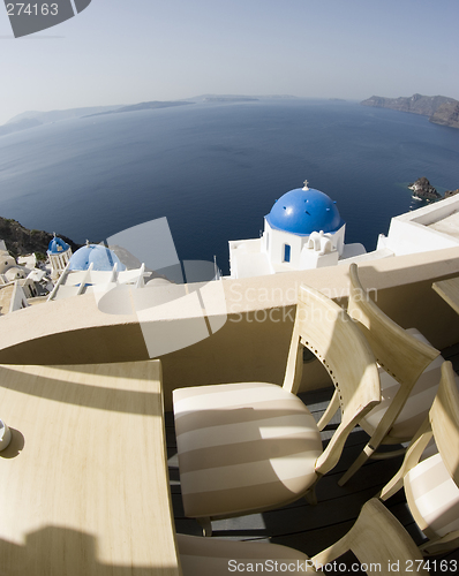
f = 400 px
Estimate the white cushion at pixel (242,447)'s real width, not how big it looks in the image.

41.1 centimetres.

